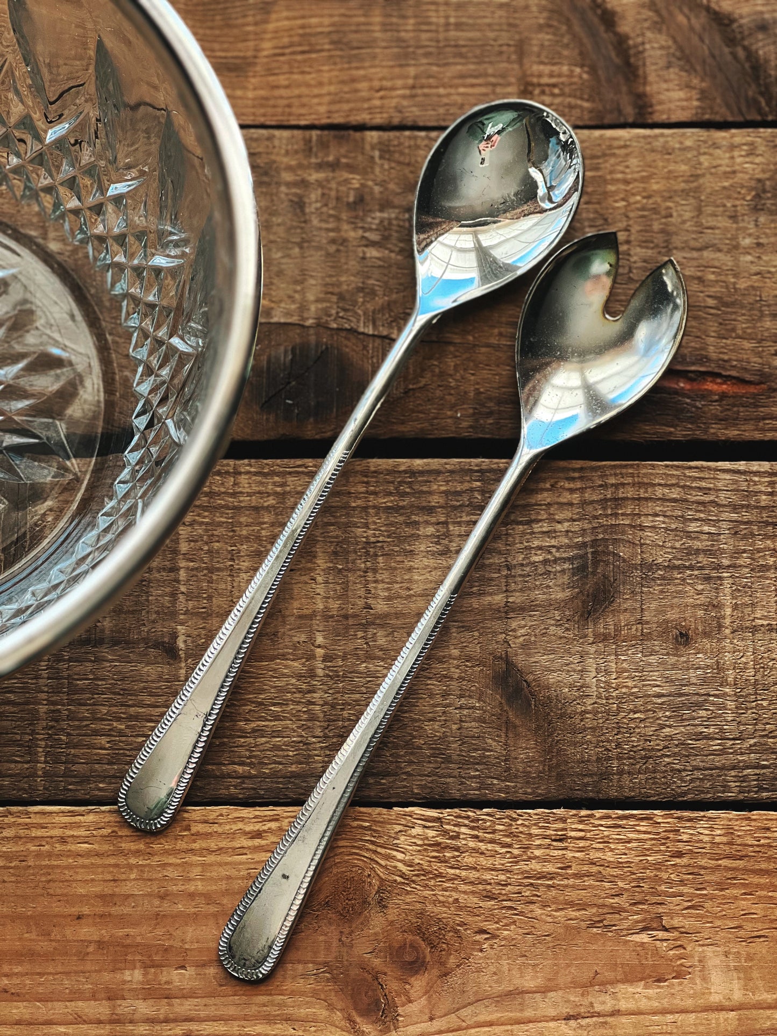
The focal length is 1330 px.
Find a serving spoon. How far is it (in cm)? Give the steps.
Position in the image: (555, 409)
Endpoints: (234, 974), (664, 264)
Size in the image = sqrt((664 - 234)^2 + (974 - 264)^2) = 830 px
Real size: about 25.5 cm
Depth = focal length * real size / size in the image = 1330 * 25.5 / 830 = 40.9 cm
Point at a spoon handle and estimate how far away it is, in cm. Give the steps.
Position in the image: (343, 775)
Endpoints: (235, 974), (529, 452)
Size in the image = sqrt((529 - 235)^2 + (974 - 452)^2) = 599 px
Real size: about 17.2 cm
Depth = focal length * real size / size in the image = 1330 * 17.2 / 599 = 38.2 cm
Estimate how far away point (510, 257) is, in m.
0.417
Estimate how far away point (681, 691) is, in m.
0.401
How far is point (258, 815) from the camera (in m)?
0.390
